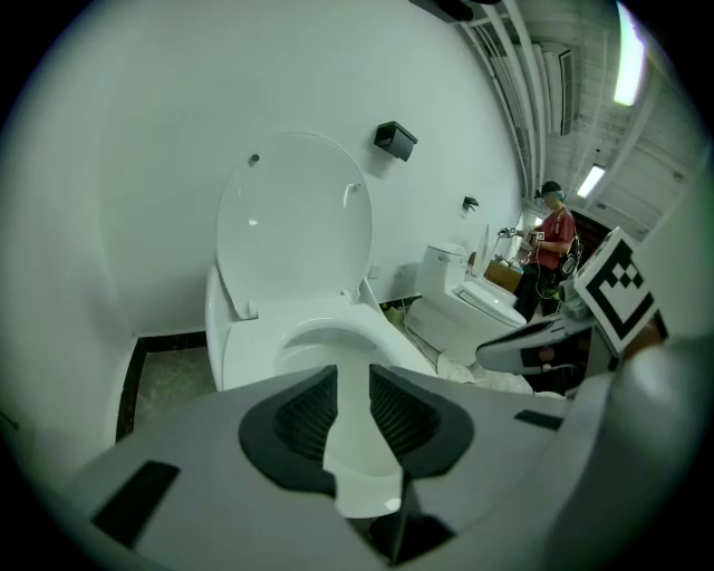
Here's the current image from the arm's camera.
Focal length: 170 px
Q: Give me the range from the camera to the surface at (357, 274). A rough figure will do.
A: Approximately 18 in.
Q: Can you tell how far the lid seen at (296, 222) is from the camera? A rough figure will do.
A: Approximately 13 in.
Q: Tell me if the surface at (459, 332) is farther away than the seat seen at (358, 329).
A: Yes.
